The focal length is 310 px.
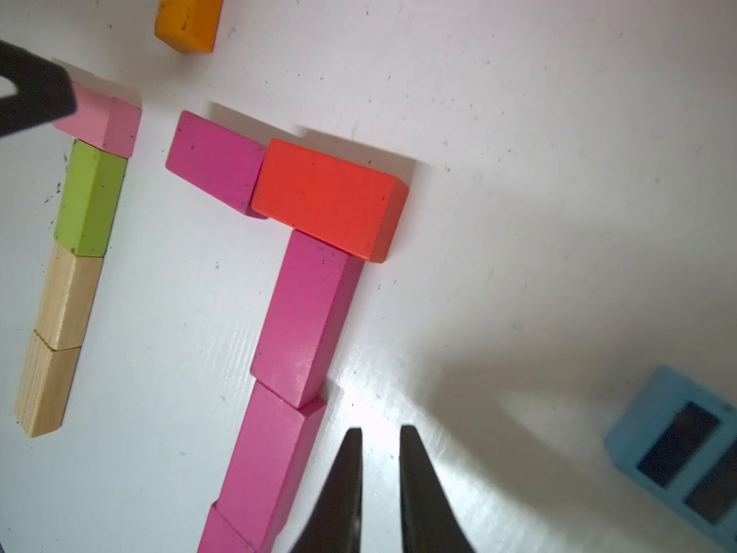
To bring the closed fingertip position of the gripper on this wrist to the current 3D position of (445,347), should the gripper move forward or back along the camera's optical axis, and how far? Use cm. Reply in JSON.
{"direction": "forward", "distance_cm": 1.9}

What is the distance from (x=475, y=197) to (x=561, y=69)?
4.5 centimetres

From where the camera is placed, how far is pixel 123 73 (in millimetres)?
189

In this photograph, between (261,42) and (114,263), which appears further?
(114,263)

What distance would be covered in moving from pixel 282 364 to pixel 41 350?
188 mm

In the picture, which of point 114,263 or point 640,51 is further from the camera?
point 114,263

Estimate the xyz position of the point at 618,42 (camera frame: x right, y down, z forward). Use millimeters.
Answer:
(77, -67, 93)

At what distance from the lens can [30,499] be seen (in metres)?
0.22

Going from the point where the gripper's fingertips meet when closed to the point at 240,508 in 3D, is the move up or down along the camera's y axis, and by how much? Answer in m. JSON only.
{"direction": "down", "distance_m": 0.045}

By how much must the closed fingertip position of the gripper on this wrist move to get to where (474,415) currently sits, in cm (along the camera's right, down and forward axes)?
(3.6, -0.3, 1.6)

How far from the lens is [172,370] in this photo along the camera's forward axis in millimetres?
169

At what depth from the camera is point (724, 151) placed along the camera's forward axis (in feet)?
0.28

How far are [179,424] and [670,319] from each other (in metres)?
0.21

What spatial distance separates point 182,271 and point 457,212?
5.62 inches

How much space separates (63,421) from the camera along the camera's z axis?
0.21 metres

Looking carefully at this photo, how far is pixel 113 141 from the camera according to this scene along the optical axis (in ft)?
0.58

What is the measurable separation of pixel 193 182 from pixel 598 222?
0.529 ft

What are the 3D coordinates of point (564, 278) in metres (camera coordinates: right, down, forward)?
(0.063, 0.001, 0.098)

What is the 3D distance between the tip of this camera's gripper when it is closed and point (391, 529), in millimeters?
54

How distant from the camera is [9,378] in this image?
238 millimetres

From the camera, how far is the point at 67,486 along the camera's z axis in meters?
0.21

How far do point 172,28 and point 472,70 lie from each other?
0.474 ft

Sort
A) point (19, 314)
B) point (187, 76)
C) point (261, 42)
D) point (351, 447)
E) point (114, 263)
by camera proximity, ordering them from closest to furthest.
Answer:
point (351, 447) < point (261, 42) < point (187, 76) < point (114, 263) < point (19, 314)

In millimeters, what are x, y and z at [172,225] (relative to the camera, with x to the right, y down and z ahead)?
(-106, -26, 169)

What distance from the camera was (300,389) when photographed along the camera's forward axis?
12.4 cm

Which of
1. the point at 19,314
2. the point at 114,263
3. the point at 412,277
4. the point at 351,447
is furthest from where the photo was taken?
the point at 19,314

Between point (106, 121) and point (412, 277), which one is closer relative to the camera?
point (412, 277)
